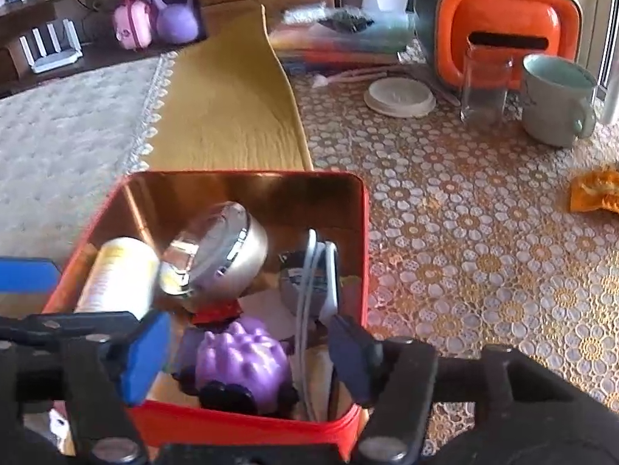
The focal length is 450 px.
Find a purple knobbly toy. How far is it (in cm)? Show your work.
Location: (242, 360)
Endpoints: (196, 358), (291, 370)
Size in pixels = √((291 - 196)² + (370 - 358)²) = 96 px
Physical size ≈ 5.0 cm
Distance from the camera = focal length · physical size / size in pixels = 450 · 5.0 / 96 = 23.4 cm
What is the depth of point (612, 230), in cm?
30.2
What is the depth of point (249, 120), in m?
0.503
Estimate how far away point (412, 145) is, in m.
0.431
